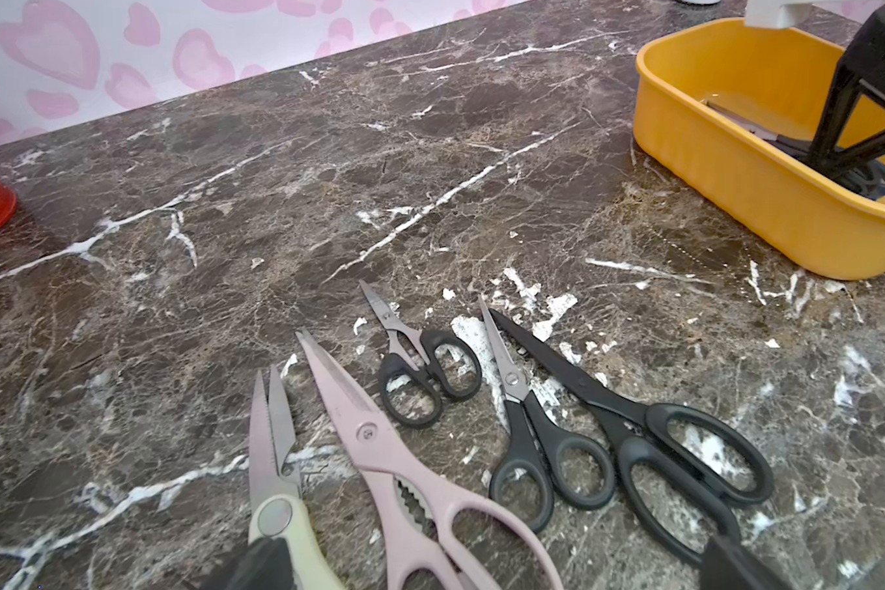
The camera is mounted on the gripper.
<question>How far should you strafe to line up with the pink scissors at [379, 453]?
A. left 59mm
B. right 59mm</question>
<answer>A</answer>
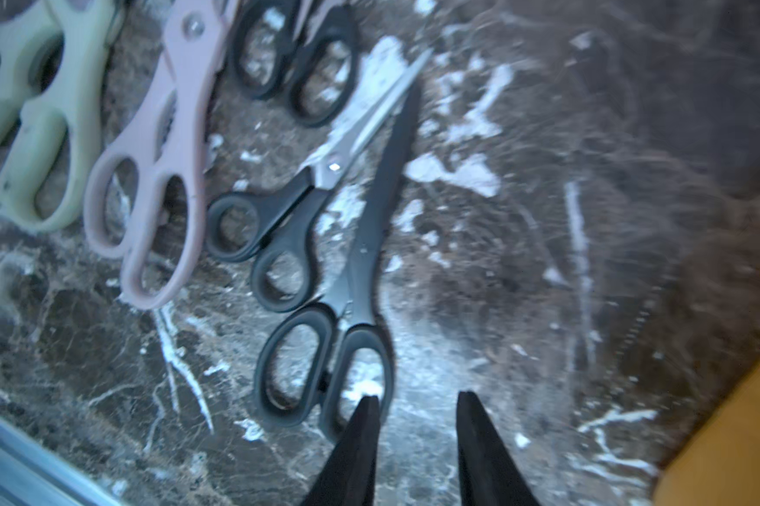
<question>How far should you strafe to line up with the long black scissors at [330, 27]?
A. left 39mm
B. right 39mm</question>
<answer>A</answer>
